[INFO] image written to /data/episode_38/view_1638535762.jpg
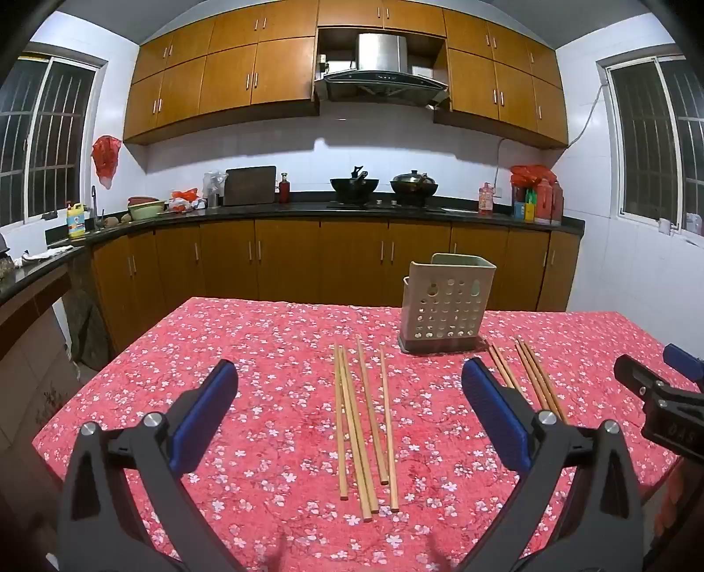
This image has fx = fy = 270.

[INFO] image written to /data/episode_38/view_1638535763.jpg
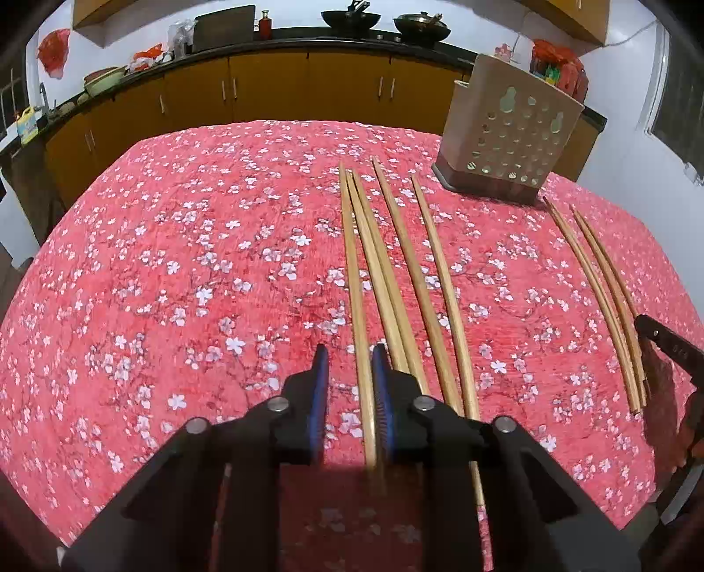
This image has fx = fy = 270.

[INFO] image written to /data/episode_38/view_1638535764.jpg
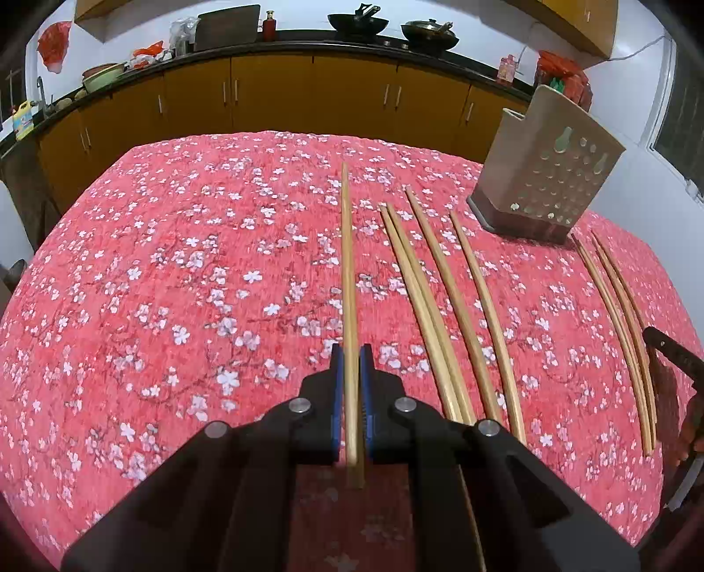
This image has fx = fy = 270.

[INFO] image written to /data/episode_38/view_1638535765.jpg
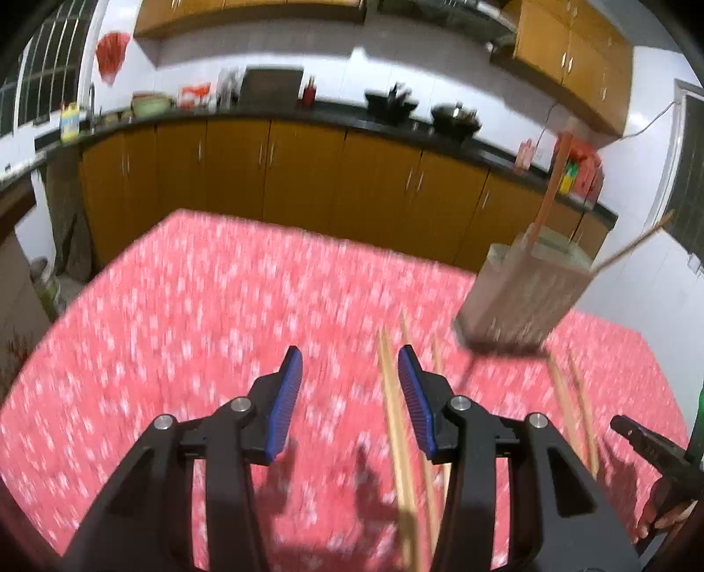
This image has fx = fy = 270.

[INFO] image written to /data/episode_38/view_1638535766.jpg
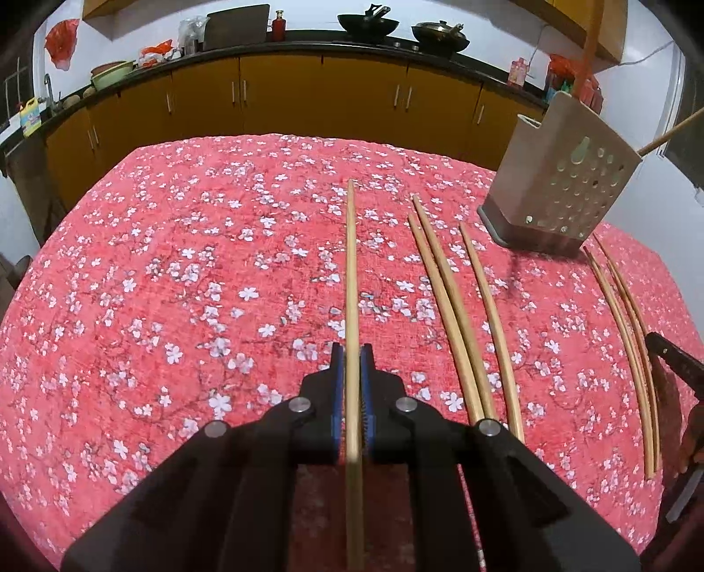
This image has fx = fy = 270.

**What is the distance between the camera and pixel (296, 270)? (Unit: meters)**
0.16 metres.

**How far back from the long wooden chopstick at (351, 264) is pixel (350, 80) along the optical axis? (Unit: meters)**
0.78 metres.

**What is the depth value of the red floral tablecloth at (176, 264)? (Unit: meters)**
0.15 metres.

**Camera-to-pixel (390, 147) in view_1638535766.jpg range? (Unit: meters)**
0.30 metres.

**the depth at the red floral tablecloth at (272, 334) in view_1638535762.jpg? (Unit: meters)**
0.44 metres.

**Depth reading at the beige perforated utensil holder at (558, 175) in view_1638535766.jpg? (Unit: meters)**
0.15 metres.

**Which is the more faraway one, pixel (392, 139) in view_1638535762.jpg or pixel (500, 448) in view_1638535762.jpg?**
Pixel (392, 139) in view_1638535762.jpg.

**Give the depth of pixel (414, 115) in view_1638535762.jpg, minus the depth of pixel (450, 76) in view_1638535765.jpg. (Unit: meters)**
0.45 metres.

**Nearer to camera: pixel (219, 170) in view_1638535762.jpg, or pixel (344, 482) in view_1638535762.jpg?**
Pixel (344, 482) in view_1638535762.jpg.

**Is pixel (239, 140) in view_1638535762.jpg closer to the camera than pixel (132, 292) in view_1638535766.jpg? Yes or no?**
No.

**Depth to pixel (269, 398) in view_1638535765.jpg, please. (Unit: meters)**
0.08 metres.

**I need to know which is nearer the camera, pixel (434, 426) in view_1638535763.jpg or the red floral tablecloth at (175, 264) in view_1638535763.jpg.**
Pixel (434, 426) in view_1638535763.jpg.

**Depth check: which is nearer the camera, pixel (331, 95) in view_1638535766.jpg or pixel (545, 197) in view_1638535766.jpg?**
Pixel (545, 197) in view_1638535766.jpg.

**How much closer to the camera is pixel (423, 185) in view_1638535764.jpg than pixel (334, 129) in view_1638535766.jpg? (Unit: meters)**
0.89 metres.

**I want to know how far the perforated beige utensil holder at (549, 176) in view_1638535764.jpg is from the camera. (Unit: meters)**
0.17 metres.

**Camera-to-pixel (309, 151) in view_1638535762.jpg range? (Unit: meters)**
1.84 metres.

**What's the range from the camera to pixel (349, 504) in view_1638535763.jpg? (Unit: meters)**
0.09 metres.

